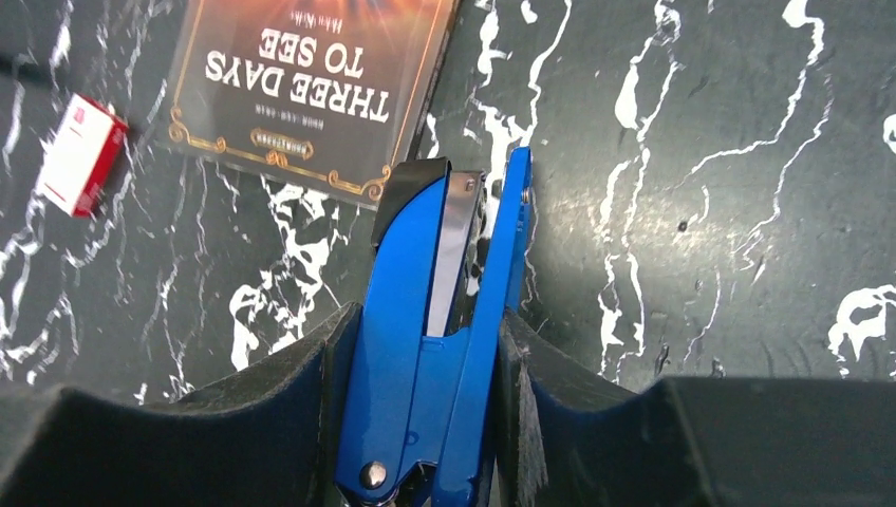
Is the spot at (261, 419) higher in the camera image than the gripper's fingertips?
No.
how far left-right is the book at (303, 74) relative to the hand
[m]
Maybe 0.067 m to the left.
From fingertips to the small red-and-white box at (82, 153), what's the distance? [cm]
About 27.7 cm.
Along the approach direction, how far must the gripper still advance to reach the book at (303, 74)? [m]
0.147 m ahead.
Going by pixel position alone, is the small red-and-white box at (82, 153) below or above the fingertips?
In the frame, the small red-and-white box at (82, 153) is above the fingertips.
